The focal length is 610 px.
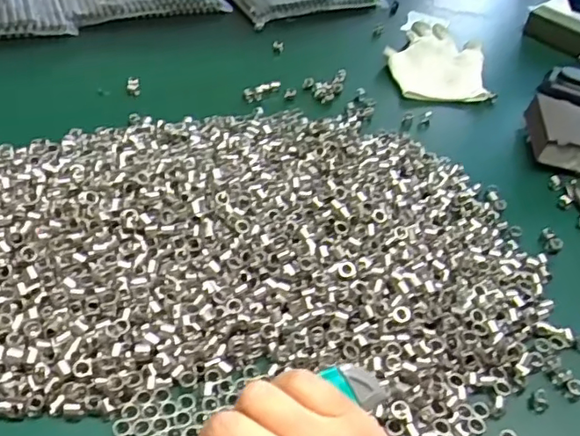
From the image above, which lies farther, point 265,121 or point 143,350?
point 265,121

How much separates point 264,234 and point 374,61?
1.082 ft

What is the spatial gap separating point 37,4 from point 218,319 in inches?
18.93

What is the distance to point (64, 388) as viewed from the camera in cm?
34.1

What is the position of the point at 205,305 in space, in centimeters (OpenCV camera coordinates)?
(-5.4, 5.6, 38.5)

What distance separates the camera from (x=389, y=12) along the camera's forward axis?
0.790 metres

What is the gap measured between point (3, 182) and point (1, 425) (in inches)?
7.38

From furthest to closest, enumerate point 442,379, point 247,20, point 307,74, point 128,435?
point 247,20, point 307,74, point 442,379, point 128,435

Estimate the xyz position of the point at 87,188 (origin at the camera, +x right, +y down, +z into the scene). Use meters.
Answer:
(-0.143, -0.021, 0.429)

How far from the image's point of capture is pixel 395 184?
1.601 ft

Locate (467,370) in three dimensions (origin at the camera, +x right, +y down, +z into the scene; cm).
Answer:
(11.0, 9.5, 37.7)

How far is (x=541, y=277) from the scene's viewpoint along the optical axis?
444 mm

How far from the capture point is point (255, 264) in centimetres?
41.0

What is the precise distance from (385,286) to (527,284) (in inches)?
4.48

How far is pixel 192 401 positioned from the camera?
13.59 inches

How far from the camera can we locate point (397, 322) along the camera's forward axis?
1.249 feet

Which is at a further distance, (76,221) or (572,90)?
(572,90)

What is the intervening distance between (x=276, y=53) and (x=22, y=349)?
1.454ft

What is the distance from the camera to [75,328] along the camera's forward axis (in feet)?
1.178

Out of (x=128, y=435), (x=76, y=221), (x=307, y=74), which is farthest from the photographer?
(x=307, y=74)

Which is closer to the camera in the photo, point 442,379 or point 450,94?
point 442,379

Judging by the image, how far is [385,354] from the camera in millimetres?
368

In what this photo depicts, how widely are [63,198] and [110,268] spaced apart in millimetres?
72
